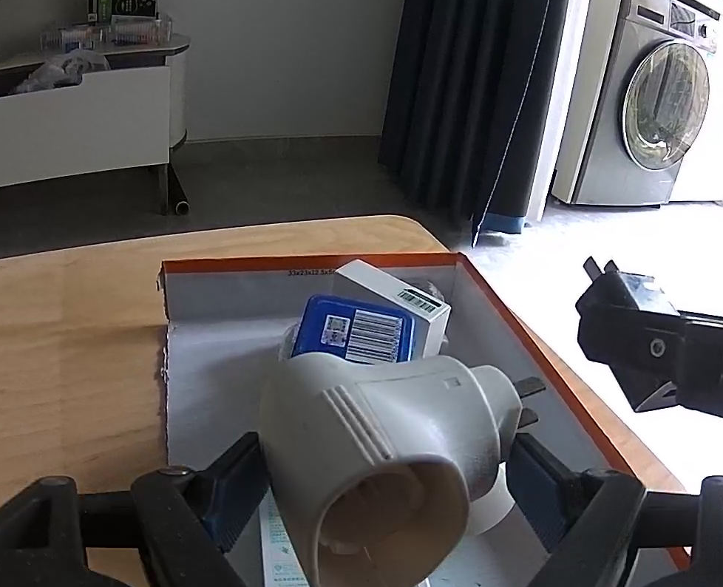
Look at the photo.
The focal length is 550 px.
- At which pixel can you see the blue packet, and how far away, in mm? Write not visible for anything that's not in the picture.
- <356, 326>, 274 millimeters
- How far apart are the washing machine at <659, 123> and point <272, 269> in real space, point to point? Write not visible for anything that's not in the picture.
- approx. 1736 millimeters
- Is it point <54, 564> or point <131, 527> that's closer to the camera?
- point <54, 564>
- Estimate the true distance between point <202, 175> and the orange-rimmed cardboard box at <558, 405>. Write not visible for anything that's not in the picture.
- approx. 1459 millimeters
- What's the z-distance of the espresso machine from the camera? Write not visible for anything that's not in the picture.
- not visible
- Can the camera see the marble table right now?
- no
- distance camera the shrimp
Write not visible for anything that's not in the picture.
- not visible
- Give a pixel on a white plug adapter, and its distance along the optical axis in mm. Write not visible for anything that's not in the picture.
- <386, 450>, 103 millimeters
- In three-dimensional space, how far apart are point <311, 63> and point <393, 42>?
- approx. 272 millimeters
